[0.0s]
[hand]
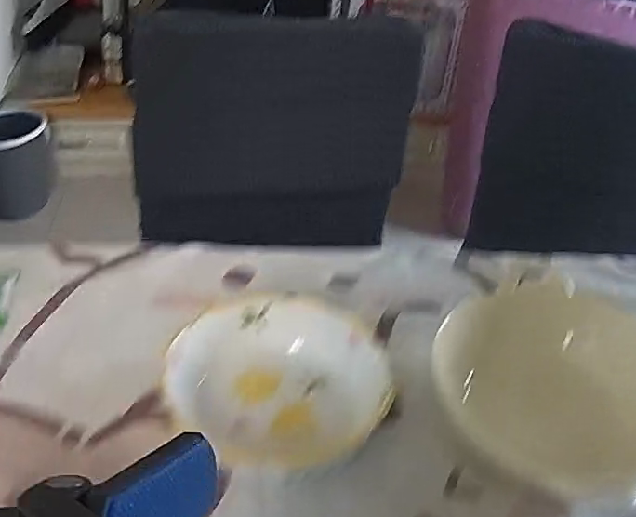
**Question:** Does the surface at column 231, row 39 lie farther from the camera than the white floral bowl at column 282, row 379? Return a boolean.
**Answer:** True

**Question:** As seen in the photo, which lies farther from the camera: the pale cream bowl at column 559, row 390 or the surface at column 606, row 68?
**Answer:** surface at column 606, row 68

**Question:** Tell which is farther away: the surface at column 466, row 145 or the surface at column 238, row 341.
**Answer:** surface at column 466, row 145

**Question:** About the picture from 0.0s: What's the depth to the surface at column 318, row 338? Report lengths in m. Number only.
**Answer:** 0.505

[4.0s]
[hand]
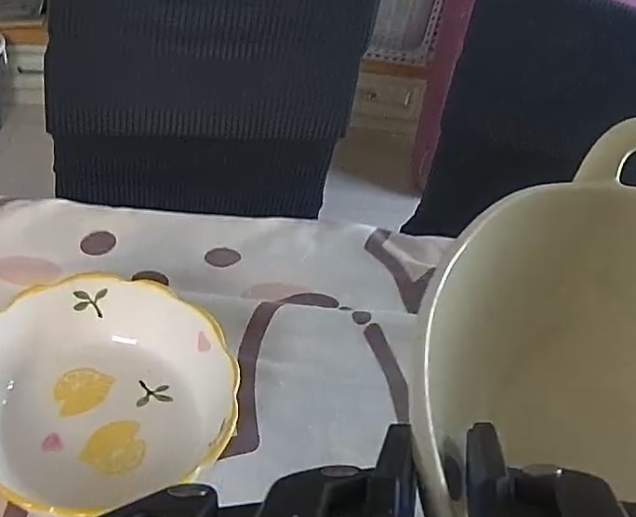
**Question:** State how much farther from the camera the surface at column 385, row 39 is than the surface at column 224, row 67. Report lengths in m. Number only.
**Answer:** 1.147

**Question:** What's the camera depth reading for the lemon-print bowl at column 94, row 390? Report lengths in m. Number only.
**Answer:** 0.375

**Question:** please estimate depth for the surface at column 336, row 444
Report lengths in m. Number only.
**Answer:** 0.381

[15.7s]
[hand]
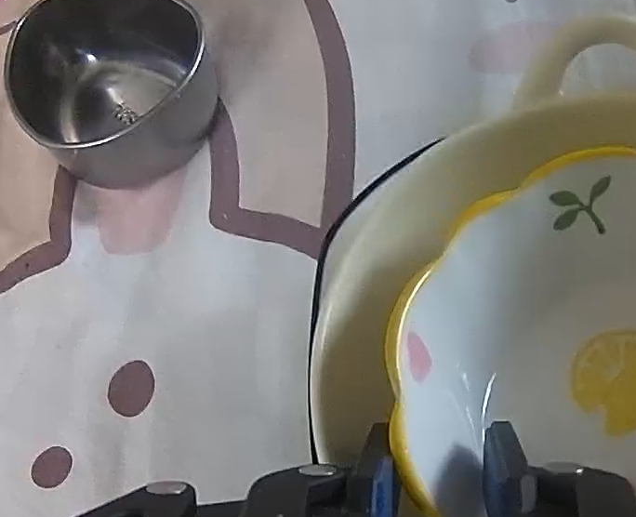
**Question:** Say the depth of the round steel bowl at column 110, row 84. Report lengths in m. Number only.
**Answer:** 0.330

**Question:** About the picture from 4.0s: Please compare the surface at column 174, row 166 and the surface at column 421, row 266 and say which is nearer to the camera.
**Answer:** surface at column 421, row 266

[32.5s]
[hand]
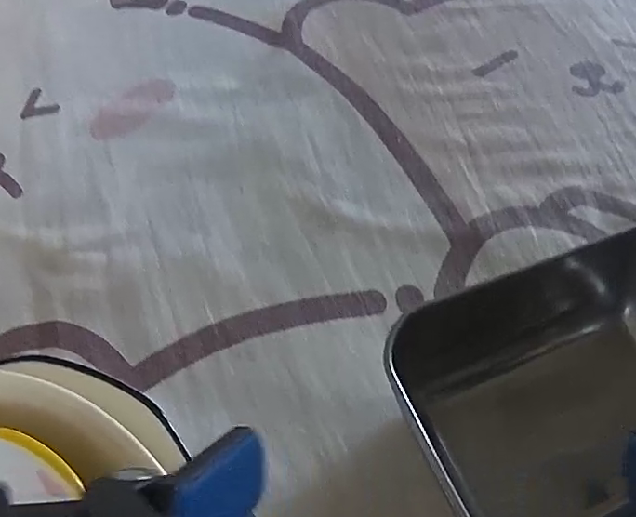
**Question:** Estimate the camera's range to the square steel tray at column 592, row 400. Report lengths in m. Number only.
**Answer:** 0.262

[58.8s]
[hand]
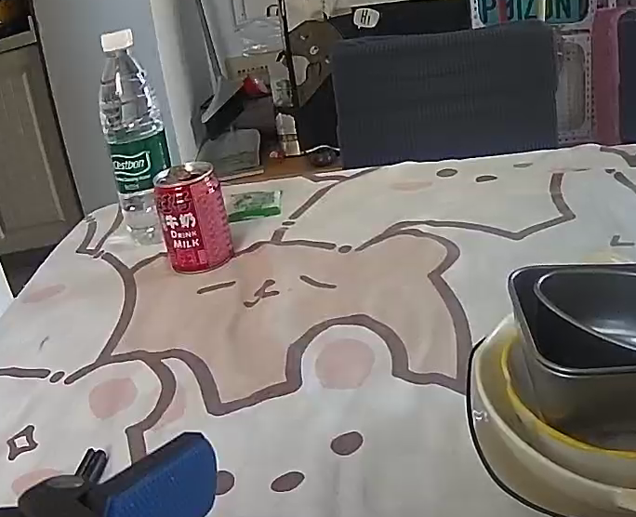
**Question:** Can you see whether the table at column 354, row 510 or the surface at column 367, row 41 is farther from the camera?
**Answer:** surface at column 367, row 41

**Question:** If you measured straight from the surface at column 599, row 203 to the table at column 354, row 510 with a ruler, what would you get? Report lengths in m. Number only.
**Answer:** 0.443

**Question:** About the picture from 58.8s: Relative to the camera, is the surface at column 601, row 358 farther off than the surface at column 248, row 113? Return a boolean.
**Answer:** False

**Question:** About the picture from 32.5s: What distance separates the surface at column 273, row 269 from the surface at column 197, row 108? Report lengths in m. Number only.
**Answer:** 0.106

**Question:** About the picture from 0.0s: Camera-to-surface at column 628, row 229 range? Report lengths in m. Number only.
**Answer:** 1.155

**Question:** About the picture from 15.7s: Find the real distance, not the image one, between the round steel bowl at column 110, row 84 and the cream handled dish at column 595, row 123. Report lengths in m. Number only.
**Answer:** 0.240

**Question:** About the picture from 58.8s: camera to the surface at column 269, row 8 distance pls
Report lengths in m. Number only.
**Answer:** 2.684

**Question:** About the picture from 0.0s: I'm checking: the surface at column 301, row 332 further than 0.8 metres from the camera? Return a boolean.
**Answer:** False

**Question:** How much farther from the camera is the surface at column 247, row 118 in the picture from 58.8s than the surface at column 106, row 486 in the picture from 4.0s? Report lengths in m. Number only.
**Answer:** 2.321

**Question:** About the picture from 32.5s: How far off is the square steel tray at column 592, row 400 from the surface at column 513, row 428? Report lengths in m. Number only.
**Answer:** 0.037

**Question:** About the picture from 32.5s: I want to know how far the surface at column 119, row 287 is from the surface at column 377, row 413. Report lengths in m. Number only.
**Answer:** 0.121

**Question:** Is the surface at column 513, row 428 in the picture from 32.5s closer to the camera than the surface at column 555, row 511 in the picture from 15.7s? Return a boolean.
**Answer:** False

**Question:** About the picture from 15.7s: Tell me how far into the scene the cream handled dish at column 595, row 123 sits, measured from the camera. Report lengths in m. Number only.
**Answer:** 0.180

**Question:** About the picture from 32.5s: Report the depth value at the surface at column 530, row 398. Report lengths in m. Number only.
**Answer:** 0.263

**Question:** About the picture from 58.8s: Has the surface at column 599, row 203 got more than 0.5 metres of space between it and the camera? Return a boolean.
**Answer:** True

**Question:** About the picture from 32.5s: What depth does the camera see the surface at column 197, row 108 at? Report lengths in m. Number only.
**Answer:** 0.350

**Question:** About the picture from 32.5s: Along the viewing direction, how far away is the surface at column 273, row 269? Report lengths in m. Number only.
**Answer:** 0.299

